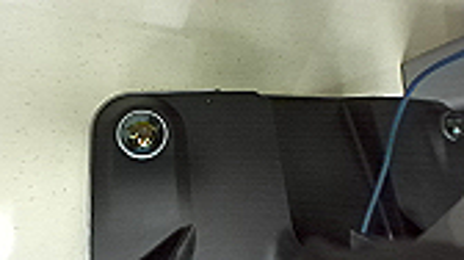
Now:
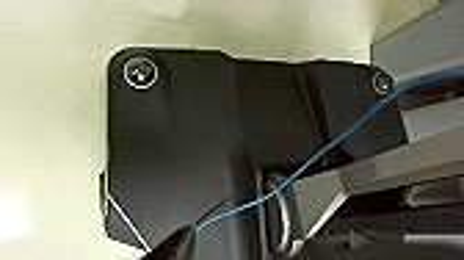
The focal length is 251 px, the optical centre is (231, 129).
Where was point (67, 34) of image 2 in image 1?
[46, 57]
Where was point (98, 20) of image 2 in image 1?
[85, 39]
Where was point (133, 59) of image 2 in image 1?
[132, 114]
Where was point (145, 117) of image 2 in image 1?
[148, 200]
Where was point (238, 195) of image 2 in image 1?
out of view
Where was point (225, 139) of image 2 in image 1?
[265, 227]
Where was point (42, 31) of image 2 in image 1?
[13, 54]
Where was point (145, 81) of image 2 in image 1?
[147, 148]
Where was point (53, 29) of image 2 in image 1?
[28, 51]
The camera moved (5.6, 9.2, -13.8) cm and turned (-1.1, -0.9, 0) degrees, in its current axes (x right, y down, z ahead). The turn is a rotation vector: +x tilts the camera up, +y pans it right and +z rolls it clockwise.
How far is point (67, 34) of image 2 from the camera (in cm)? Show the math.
Same point in image 1: (46, 57)
Lens distortion: small
Without the rotation = (46, 57) rotated by (1.1, 0.9, 0) degrees = (51, 53)
Parallax in y = 53 − 34 = 19 px
Pixels from centre = 53 − 129 = -76 px
Depth = (focal length × move down − pixels from centre × move ahead) ÷ parallax = (251 × 9.2 − (-76) × (-13.8)) ÷ 19 = (2309.2 − 1048.8) ÷ 19 = 1260.4 ÷ 19 = 66.3 cm
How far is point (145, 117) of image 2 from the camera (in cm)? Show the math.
Same point in image 1: (148, 200)
Lens distortion: small
Without the rotation = (148, 200) rotated by (1.1, 0.9, 0) degrees = (153, 194)
Parallax in y = 194 − 117 = 77 px
Pixels from centre = 194 − 129 = 65 px
Depth = (focal length × move down − pixels from centre × move ahead) ÷ parallax = (251 × 9.2 − 65 × (-13.8)) ÷ 77 = (2309.2 − (-897)) ÷ 77 = 3206.2 ÷ 77 = 41.6 cm
